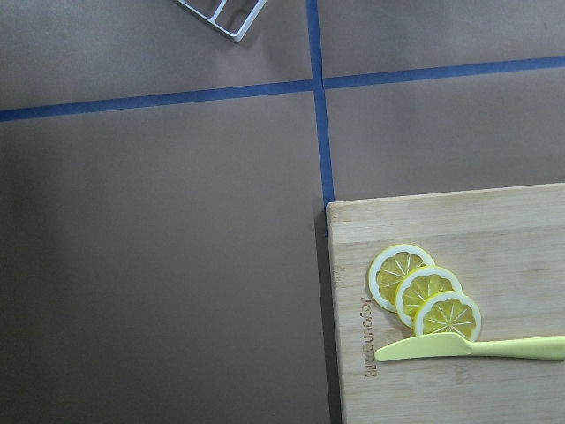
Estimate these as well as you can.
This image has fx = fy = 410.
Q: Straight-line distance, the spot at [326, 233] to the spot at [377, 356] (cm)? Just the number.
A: 11.6
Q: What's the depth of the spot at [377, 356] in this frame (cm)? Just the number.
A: 35.8
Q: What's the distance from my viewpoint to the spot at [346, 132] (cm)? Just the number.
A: 37.1
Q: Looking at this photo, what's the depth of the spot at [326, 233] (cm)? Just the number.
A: 37.3
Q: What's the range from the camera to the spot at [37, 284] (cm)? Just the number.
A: 37.7
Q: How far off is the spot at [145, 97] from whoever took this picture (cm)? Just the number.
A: 37.3
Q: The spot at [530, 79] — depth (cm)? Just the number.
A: 36.7
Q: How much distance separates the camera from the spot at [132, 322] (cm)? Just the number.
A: 37.7
